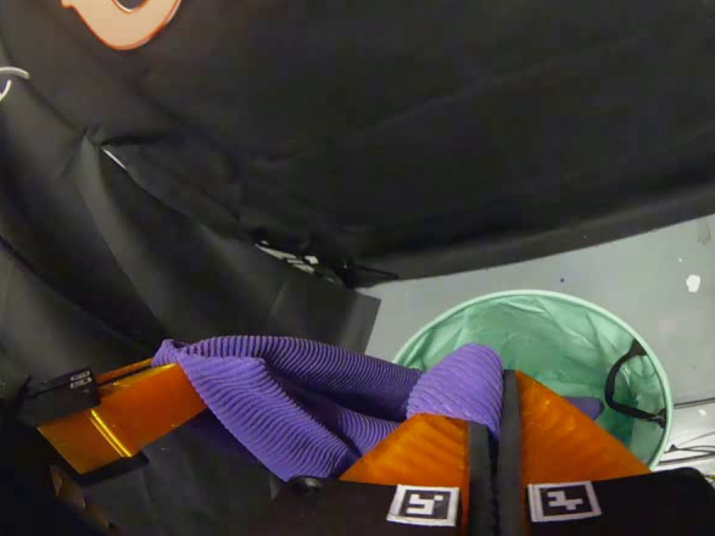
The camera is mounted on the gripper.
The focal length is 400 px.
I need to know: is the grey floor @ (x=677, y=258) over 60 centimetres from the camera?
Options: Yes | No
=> Yes
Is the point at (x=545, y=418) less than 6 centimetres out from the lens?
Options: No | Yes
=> No
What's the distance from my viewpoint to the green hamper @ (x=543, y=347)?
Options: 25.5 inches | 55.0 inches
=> 25.5 inches
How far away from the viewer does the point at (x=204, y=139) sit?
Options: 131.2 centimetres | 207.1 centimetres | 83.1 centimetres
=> 83.1 centimetres
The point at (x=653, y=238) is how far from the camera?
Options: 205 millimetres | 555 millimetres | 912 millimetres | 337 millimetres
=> 912 millimetres
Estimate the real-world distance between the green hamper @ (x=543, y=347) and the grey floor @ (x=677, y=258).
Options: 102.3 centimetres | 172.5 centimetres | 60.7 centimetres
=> 60.7 centimetres
